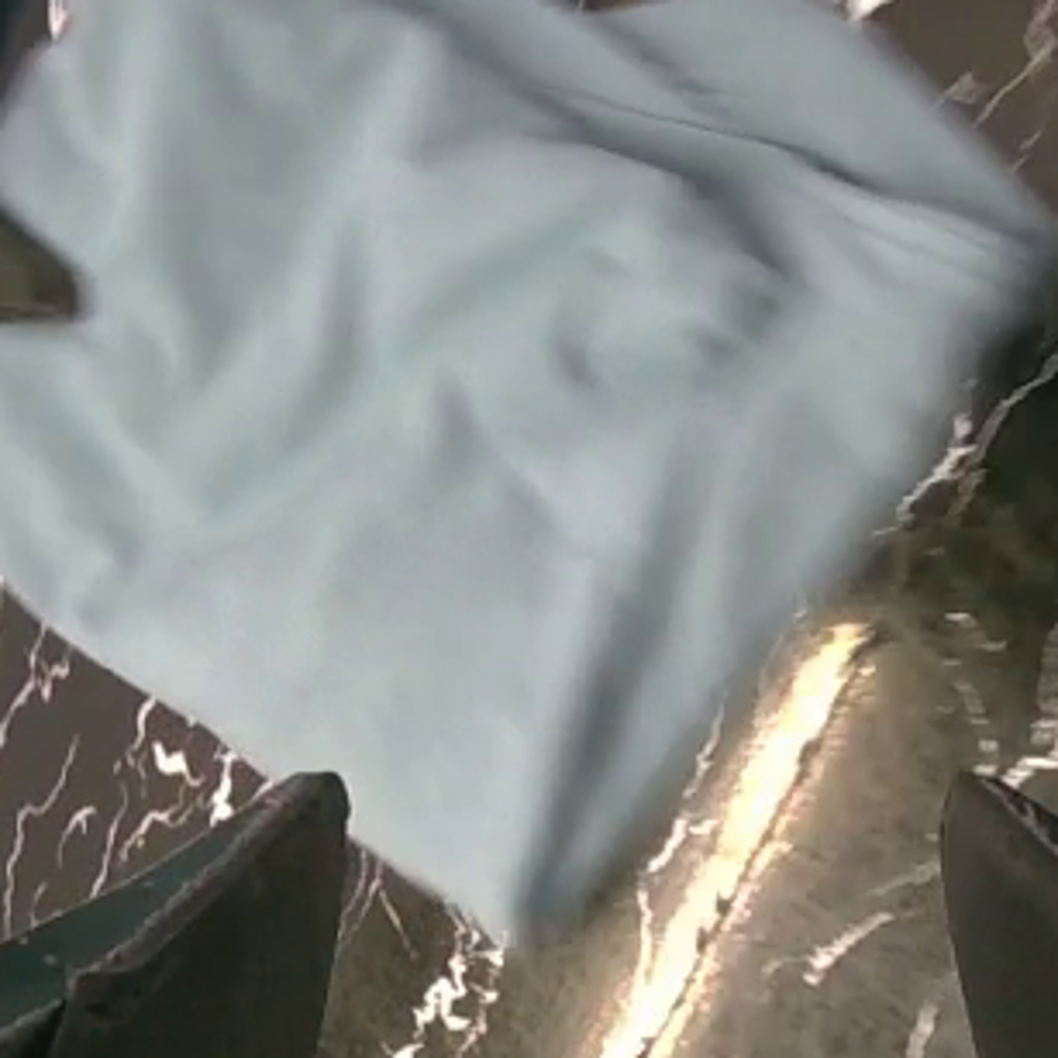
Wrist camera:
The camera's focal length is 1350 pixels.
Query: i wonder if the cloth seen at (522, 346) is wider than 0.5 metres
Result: nope
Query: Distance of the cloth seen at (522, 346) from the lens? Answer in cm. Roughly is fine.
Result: about 32 centimetres
